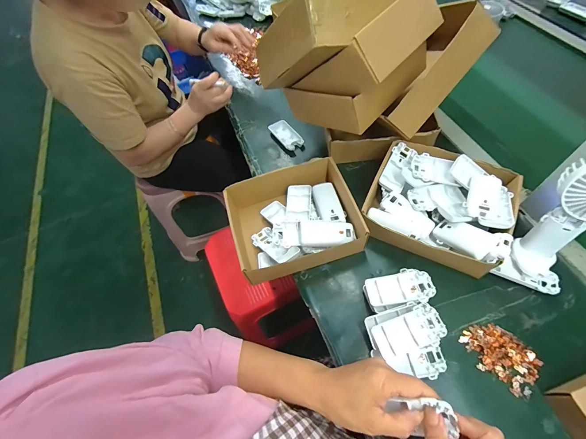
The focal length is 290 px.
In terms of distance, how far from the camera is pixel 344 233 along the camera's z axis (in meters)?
0.487

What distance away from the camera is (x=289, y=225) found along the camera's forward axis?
1.664 feet

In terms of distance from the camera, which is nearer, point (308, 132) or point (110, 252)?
point (308, 132)

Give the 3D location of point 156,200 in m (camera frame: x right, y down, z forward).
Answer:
(-0.483, -0.067, 1.015)

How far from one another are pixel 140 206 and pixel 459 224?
1.584m

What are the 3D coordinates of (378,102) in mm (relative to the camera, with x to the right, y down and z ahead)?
(144, -196, 483)

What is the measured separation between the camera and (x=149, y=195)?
38.91 inches

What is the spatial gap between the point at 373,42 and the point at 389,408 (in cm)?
45.7

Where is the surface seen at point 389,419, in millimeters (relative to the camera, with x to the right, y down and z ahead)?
(98, 204, 292)

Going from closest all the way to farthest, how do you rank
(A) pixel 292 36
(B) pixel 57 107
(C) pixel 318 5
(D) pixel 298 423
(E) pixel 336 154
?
(D) pixel 298 423, (C) pixel 318 5, (A) pixel 292 36, (E) pixel 336 154, (B) pixel 57 107

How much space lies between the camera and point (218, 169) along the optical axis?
104.6 cm

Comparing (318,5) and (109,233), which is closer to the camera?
(318,5)

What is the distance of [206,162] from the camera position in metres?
1.002

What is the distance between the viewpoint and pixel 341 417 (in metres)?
0.303

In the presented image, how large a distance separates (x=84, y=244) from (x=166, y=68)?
4.068 feet

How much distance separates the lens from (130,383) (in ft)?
0.725

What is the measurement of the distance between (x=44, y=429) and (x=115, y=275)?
1554 millimetres

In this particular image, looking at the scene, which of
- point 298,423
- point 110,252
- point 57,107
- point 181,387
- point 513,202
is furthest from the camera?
point 57,107

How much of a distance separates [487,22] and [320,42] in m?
0.274

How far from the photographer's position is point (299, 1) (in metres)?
0.360

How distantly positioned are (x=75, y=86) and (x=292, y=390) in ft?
2.297

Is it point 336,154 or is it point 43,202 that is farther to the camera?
point 43,202

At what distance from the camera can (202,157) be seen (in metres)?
0.982
